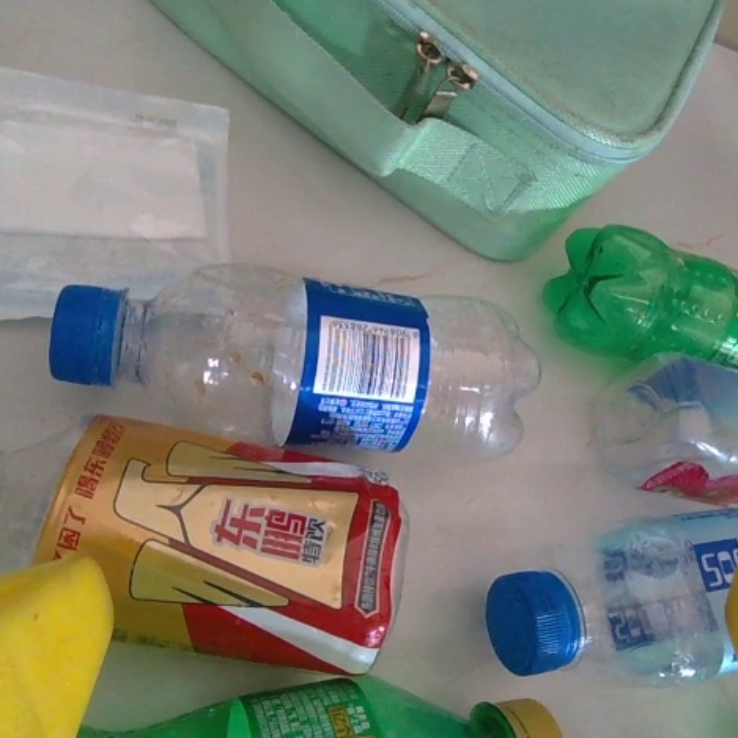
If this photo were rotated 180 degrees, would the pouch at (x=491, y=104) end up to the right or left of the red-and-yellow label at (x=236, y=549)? Left
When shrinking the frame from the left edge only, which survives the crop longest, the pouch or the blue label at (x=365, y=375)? The pouch
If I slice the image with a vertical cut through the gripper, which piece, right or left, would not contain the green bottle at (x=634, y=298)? Left
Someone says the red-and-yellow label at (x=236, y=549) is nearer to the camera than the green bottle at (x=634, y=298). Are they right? Yes
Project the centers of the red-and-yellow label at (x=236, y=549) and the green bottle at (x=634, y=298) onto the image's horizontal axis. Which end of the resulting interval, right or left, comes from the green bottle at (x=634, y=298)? Right
